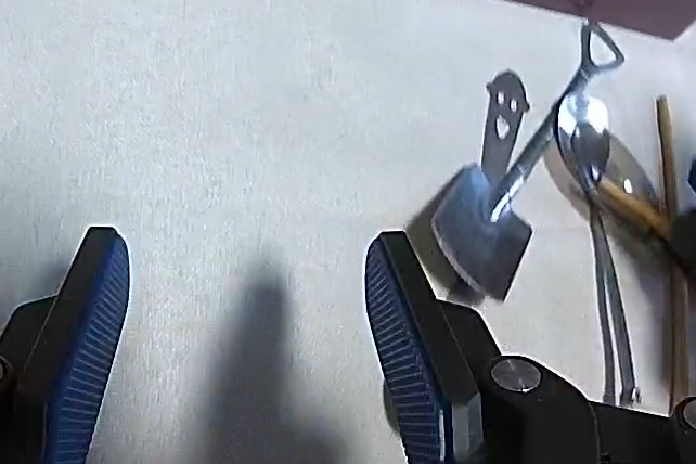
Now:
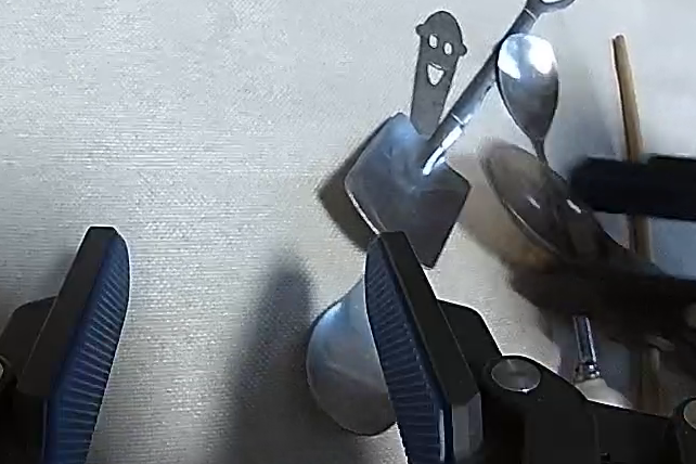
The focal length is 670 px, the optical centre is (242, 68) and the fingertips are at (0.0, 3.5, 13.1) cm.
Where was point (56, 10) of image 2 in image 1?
[168, 55]
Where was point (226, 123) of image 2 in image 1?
[323, 167]
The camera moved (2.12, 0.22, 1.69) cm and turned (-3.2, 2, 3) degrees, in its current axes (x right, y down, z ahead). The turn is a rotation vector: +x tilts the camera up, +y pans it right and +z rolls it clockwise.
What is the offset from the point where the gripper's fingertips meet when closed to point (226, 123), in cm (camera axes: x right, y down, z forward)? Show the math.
Same point in image 1: (323, 167)
Lens distortion: small
Without the rotation = (323, 167) rotated by (3.2, -2, -3) degrees = (303, 125)
Parallax in x = 303 - 226 = 77 px
Pixels from centre = 303 - 242 = 61 px
Depth = (focal length × move right - pixels from centre × move ahead) / parallax = (670 × 2.12 - 61 × 1.69) / 77 = (1420.4 - 103.09) / 77 = 1317.31 / 77 = 17.1 cm
Right of the camera = (x - centre x) × depth / focal length = (226 - 242) × 17.1 / 670 = -0.4 cm
Down from the camera = (y - centre y) × depth / focal length = (123 - 68) × 17.1 / 670 = 1.4 cm
From the fingertips = (right, down, depth) - fingertips = (-0.4, 1.4, 17.1) - (0.0, 3.5, 13.1) = (-0.4, -2.1, 4.0) cm
Is that point where the fingertips would close? no
